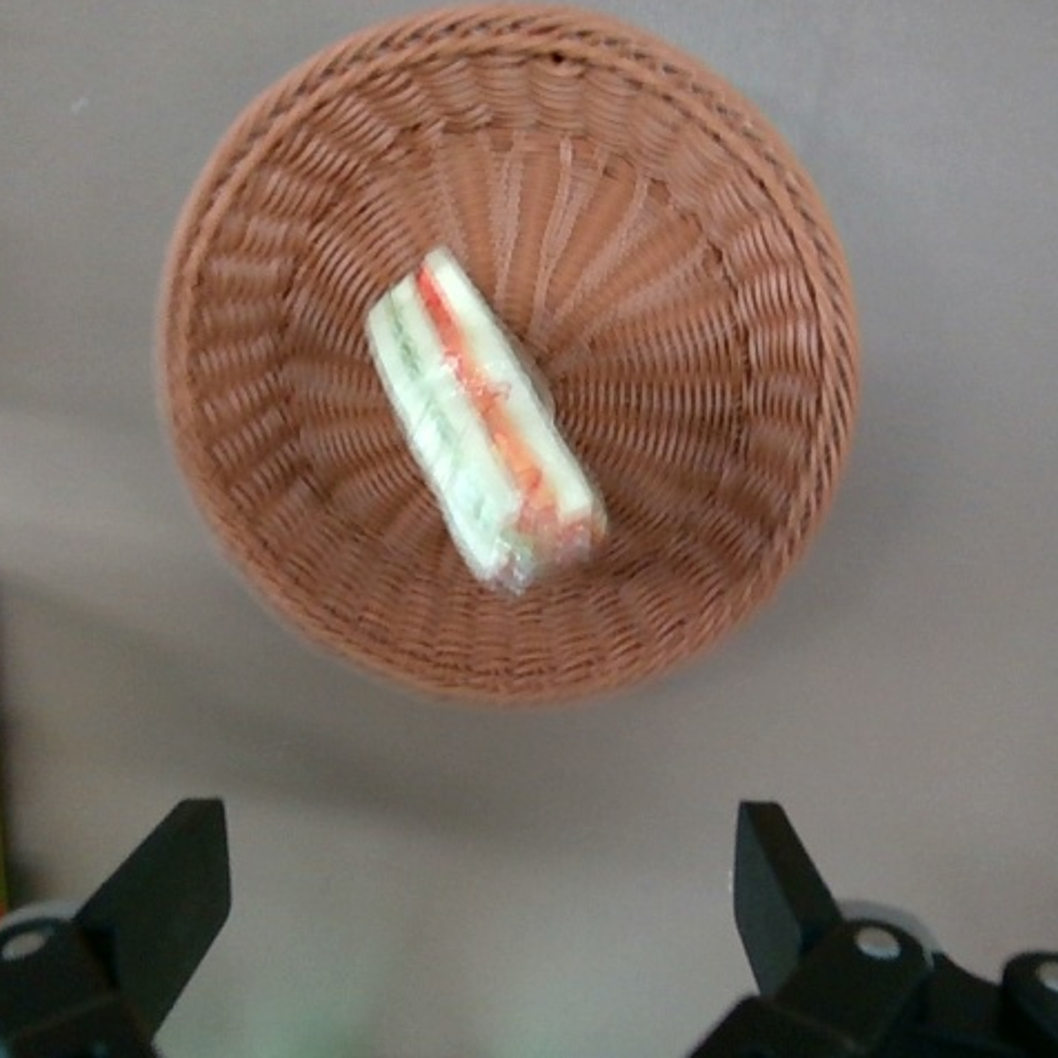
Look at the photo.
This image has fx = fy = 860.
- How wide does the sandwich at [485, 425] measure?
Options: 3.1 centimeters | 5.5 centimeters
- 5.5 centimeters
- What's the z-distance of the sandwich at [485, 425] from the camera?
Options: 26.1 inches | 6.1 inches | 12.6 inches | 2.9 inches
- 12.6 inches
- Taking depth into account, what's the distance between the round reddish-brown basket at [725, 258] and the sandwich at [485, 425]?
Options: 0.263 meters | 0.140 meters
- 0.140 meters
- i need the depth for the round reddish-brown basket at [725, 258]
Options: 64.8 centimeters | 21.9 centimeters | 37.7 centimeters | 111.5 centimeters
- 37.7 centimeters
